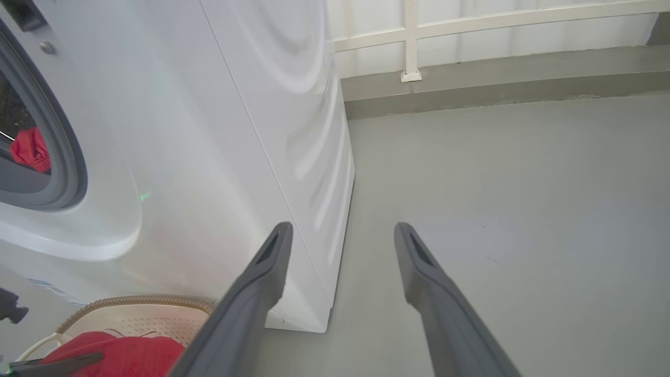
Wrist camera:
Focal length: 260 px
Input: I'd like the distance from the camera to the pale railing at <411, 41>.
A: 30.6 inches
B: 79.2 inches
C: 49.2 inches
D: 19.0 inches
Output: A
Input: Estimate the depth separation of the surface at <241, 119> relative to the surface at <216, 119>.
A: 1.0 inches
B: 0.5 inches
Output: A
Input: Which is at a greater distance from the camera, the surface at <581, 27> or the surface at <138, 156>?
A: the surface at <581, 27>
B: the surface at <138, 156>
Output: A
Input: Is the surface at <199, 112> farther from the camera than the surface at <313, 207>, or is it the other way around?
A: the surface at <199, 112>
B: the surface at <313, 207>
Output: B
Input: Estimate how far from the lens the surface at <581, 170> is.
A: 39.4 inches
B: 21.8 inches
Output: B
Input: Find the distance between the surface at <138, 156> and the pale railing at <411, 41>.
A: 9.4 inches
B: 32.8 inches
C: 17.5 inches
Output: B
